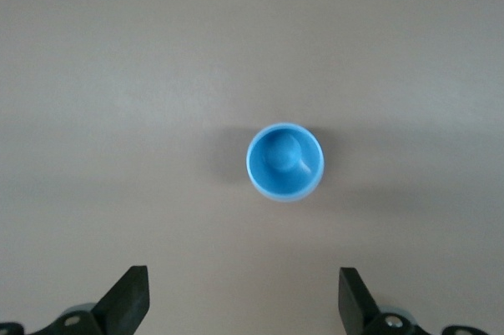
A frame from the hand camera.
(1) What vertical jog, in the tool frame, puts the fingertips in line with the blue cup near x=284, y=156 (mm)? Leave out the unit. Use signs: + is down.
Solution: -49
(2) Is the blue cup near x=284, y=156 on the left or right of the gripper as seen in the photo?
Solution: right
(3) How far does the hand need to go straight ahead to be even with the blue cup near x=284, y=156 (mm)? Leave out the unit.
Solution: 286
